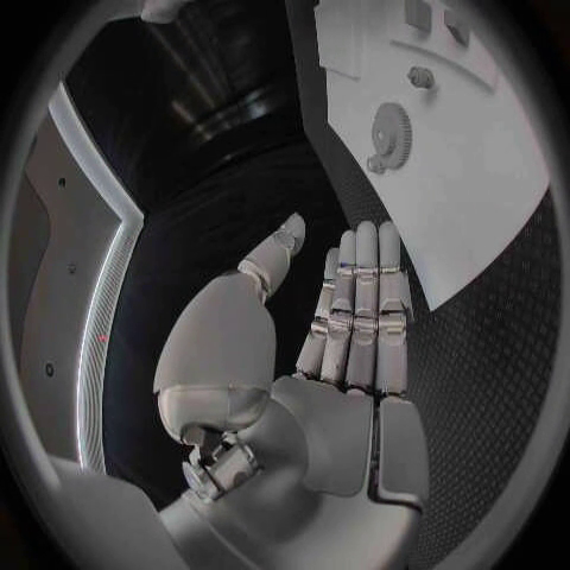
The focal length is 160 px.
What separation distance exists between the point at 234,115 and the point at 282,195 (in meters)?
0.64

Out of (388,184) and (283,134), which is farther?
(283,134)

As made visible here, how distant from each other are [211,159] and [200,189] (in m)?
0.24

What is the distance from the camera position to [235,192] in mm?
1065

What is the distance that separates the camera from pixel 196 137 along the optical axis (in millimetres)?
961

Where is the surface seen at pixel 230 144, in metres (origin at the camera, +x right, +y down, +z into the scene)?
(-0.451, -0.913, 1.075)

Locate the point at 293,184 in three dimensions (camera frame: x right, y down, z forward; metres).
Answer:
(0.044, -0.514, 0.956)

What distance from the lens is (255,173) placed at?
3.555 ft

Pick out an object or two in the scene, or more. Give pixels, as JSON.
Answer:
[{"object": "pale curved strip", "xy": [89, 344]}]

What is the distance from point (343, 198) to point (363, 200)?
0.11 m

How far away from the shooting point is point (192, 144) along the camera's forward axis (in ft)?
3.28

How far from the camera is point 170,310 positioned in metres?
0.86

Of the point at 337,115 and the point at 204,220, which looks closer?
the point at 337,115

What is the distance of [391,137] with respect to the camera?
0.388 feet

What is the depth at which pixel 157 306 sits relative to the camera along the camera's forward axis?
0.91 meters

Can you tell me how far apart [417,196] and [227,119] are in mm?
1321

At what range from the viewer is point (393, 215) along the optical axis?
0.586ft

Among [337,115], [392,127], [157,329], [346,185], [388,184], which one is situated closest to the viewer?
[392,127]
